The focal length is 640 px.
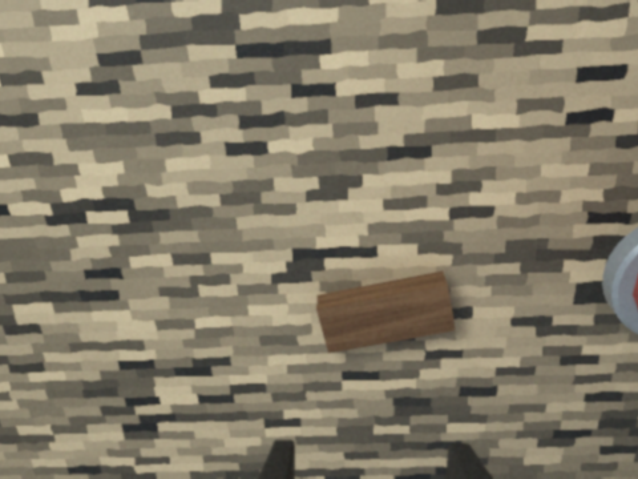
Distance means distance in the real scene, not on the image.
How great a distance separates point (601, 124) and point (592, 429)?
0.828ft

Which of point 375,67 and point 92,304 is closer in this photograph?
point 375,67

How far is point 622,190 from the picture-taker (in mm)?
436

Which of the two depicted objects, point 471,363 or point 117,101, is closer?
point 117,101

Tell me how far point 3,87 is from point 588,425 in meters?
0.501

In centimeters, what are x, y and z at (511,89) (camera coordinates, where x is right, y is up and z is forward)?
(12.2, 9.5, 40.9)

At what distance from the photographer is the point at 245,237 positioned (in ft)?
1.497

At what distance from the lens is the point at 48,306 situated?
1.588ft

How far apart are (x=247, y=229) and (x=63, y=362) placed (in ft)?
0.631

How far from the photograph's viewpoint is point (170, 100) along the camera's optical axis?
0.417 m

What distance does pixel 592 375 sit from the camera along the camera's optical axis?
1.635 ft

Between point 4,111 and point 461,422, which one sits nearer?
point 4,111

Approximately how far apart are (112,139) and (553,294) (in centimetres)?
33.1

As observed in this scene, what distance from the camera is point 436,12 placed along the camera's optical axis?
39.1 centimetres

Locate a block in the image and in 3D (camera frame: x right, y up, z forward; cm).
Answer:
[386,312], at (4.8, -5.1, 45.4)

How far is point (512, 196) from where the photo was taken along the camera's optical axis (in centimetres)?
43.9

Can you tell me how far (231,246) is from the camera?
460 mm

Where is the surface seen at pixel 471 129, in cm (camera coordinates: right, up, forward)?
(10.0, 7.2, 42.0)
